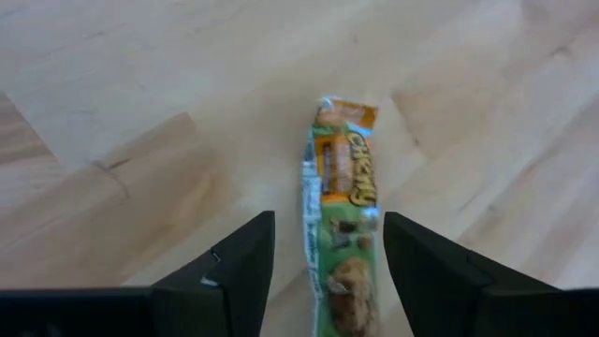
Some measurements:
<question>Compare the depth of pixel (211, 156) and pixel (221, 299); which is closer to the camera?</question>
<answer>pixel (221, 299)</answer>
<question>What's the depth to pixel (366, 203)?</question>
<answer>about 5.3 in</answer>
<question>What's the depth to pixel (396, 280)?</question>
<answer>about 3.7 in</answer>
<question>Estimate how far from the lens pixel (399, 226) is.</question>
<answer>about 3.6 in</answer>
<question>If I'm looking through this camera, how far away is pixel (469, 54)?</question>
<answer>about 7.4 in</answer>
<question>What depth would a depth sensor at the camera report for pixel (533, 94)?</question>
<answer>about 8.2 in</answer>
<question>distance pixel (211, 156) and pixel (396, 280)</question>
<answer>about 3.4 in</answer>
